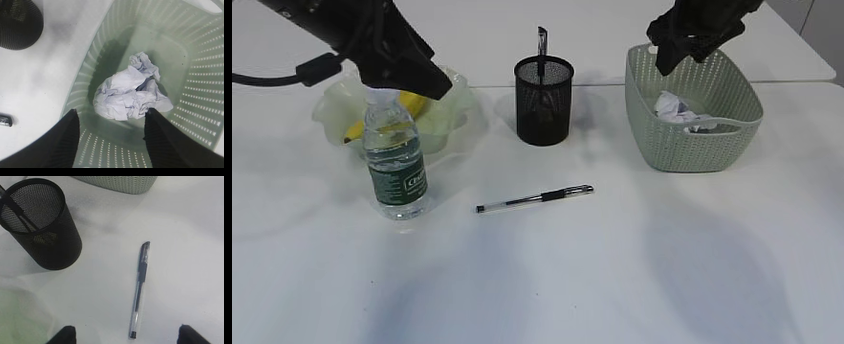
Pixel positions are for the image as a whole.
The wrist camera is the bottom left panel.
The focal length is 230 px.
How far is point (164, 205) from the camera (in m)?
0.399
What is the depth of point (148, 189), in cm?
40.7
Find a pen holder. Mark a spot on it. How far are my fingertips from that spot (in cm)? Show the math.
Where the fingertips would meet: at (126, 342), depth: about 12.0 cm
Pen holder: at (40, 223), depth: about 35.0 cm
Ahead = object depth - fingertip depth = 35.0 - 12.0 = 23.0 cm
Right of the fingertips: about -12.6 cm
Down from the fingertips: about -11.9 cm
Total distance = sqrt(ahead^2 + right^2 + down^2) = sqrt(23.0^2 + (-12.6)^2 + (-11.9)^2) = 28.8 cm
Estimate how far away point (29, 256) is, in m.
0.372
